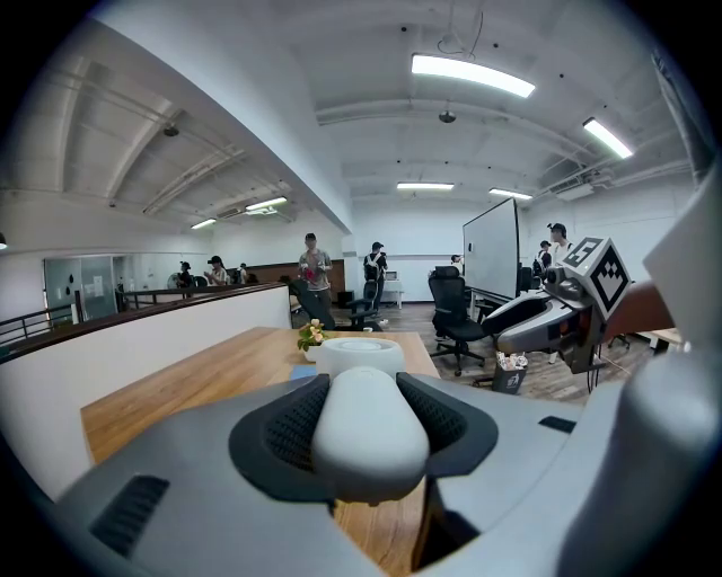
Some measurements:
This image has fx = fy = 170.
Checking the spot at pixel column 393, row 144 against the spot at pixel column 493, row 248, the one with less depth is the spot at pixel column 493, row 248.
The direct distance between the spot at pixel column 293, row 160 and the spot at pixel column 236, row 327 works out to 5.6 feet.
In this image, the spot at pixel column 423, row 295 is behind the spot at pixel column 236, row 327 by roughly 12.5 feet.
